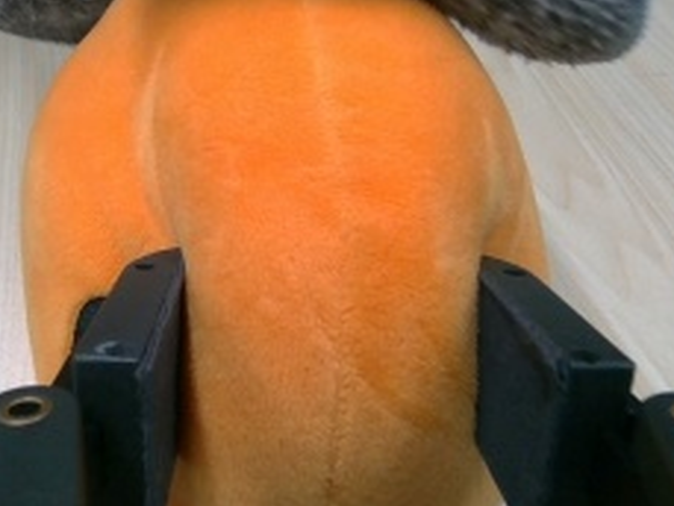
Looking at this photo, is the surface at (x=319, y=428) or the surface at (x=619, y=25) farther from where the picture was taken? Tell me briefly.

The surface at (x=619, y=25) lies farther out.

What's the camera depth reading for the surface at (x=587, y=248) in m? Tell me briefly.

It's 0.242 m away.

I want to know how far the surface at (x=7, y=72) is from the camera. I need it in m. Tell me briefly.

0.253 m or so.

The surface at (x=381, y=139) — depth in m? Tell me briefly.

Approximately 0.087 m.

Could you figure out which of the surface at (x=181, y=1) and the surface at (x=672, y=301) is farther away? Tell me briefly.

Looks like the surface at (x=672, y=301).

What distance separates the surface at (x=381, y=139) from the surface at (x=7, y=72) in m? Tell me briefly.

About 0.228 m apart.

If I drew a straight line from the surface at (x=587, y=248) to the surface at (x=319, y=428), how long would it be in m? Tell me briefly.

Estimated: 0.189 m.

